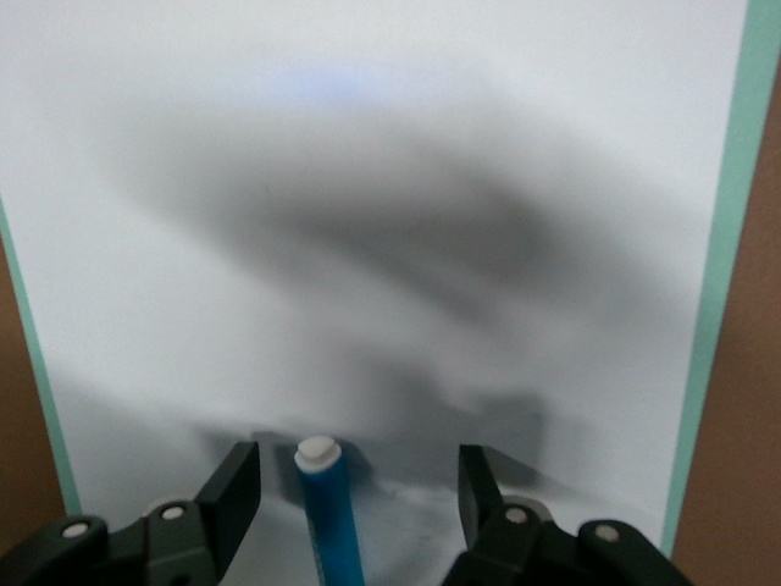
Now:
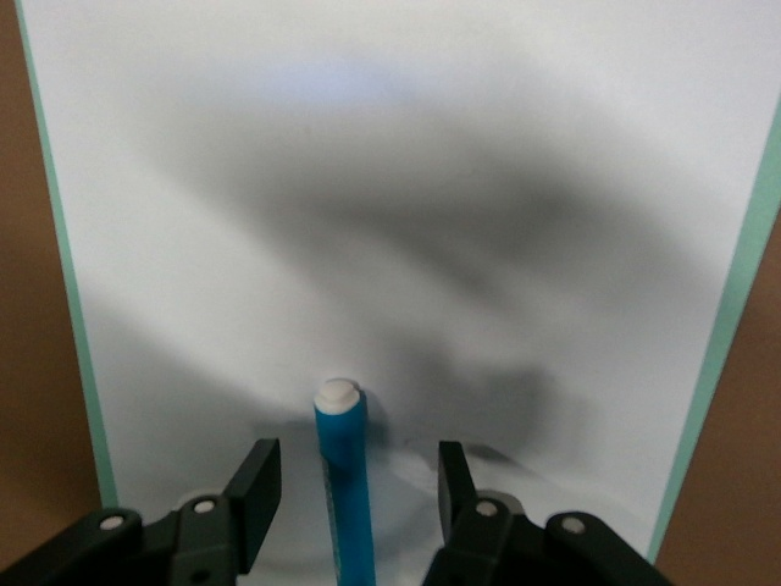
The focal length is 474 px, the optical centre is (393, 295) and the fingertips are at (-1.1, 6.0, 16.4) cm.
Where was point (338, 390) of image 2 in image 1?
[319, 446]
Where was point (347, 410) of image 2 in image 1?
[328, 468]
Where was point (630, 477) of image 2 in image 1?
[630, 497]
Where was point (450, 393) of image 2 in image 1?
[438, 423]
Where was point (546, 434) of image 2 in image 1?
[541, 458]
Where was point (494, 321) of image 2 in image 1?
[481, 347]
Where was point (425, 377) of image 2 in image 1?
[412, 406]
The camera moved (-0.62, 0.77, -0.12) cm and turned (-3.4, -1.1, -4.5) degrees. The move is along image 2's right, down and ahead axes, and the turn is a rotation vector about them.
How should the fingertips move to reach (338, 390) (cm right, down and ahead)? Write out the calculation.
Match in image 1: (319, 446)
Lens distortion: small
With the camera's turn undone = (319, 446) rotated by (3.4, 1.1, 4.5) degrees = (319, 409)
Parallax in x = 319 − 338 = -19 px
Pixels from centre = 319 − 393 = -74 px
Depth = (focal length × move right − pixels from centre × move ahead) / parallax = (474 × (-0.62) − (-74) × (-0.12)) / (-19) = (-293.88 − 8.88) / (-19) = -302.76 / (-19) = 15.9 cm
Right of the camera = (x − centre x) × depth / focal length = (338 − 393) × 15.9 / 474 = -1.8 cm
Down from the camera = (y − centre y) × depth / focal length = (390 − 295) × 15.9 / 474 = 3.2 cm
From the fingertips = (right, down, depth) − fingertips = (-1.8, 3.2, 15.9) − (-1.1, 6.0, 16.4) = (-0.7, -2.8, -0.5) cm
Would closing now pinch that exact spot? no
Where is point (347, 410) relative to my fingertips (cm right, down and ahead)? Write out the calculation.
Match in image 1: (328, 468)
Lens distortion: small
With the camera's turn undone = (328, 468) rotated by (3.4, 1.1, 4.5) degrees = (326, 431)
Parallax in x = 326 − 347 = -21 px
Pixels from centre = 326 − 393 = -67 px
Depth = (focal length × move right − pixels from centre × move ahead) / parallax = (474 × (-0.62) − (-67) × (-0.12)) / (-21) = (-293.88 − 8.04) / (-21) = -301.92 / (-21) = 14.4 cm
Right of the camera = (x − centre x) × depth / focal length = (347 − 393) × 14.4 / 474 = -1.4 cm
Down from the camera = (y − centre y) × depth / focal length = (410 − 295) × 14.4 / 474 = 3.5 cm
From the fingertips = (right, down, depth) − fingertips = (-1.4, 3.5, 14.4) − (-1.1, 6.0, 16.4) = (-0.3, -2.5, -2.0) cm
Would closing now pinch that exact spot? no
